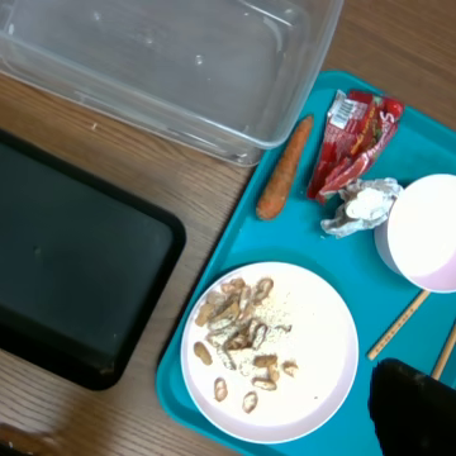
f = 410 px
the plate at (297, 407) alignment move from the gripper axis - 0.13m right; 0.29m down
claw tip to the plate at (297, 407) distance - 0.40m
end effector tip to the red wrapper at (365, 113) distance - 0.43m
